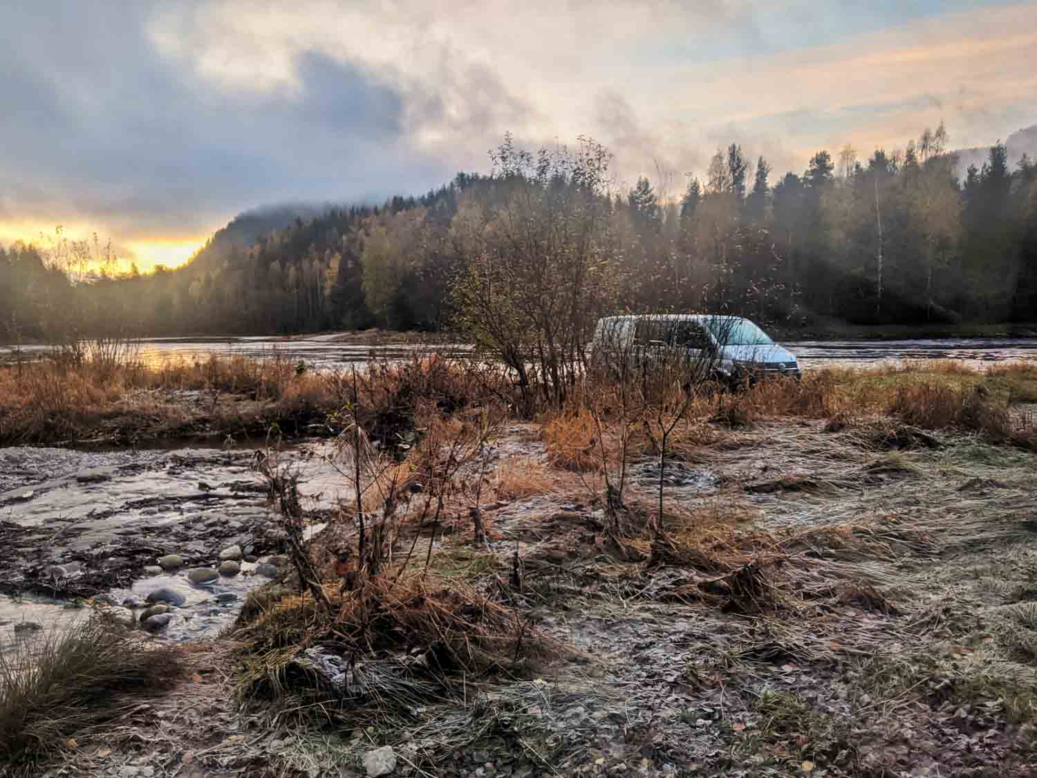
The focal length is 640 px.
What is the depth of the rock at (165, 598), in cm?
405.1
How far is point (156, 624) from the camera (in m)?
3.639
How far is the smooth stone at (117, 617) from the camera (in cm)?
364.1
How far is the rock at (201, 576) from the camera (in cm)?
441.0
